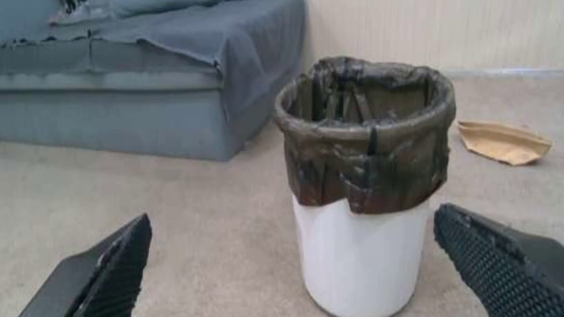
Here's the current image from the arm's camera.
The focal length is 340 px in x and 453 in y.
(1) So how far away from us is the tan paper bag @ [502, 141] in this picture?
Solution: Depth: 86.5 cm.
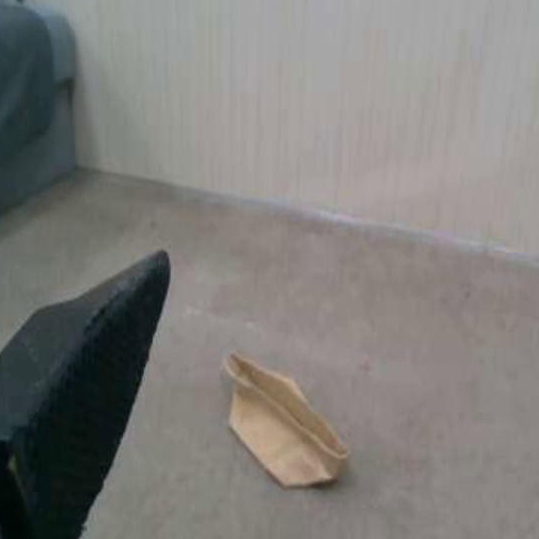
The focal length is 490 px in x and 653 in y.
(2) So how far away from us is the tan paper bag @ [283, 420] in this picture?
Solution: Depth: 60.8 cm.
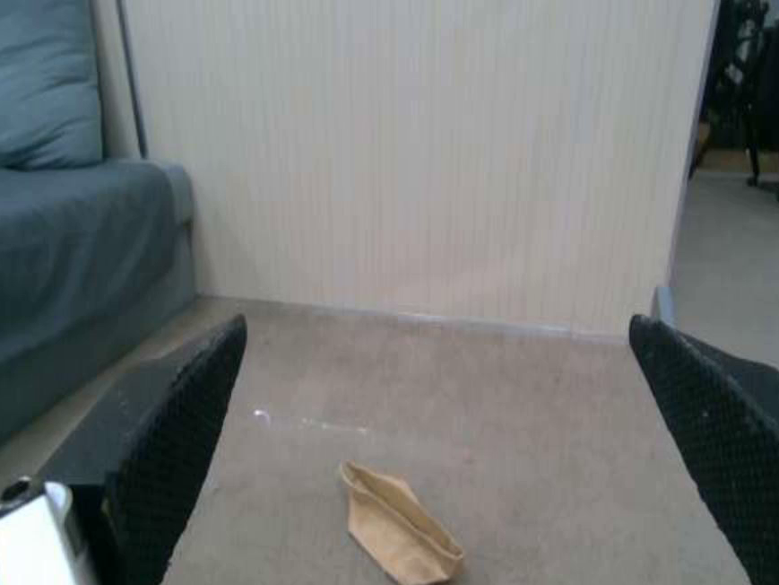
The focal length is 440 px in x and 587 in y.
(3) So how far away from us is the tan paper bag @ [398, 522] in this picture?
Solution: Depth: 58.8 cm.
